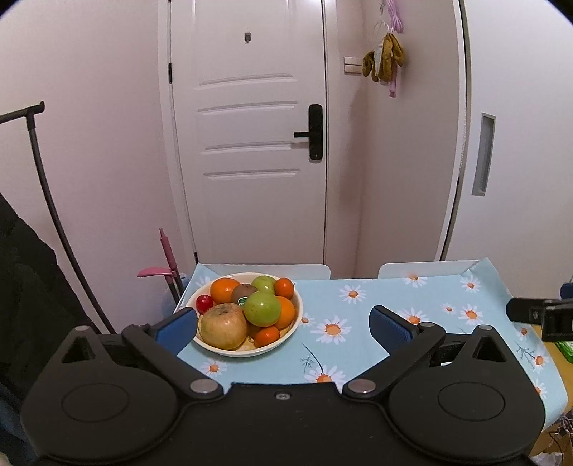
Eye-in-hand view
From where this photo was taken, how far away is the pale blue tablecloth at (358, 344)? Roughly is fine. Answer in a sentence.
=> The camera is 0.40 metres from the pale blue tablecloth at (358, 344).
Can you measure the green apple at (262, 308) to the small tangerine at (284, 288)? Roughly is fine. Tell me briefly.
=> Straight line: 0.09 metres.
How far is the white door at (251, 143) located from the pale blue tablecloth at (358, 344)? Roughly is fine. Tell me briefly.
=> approx 1.11 metres
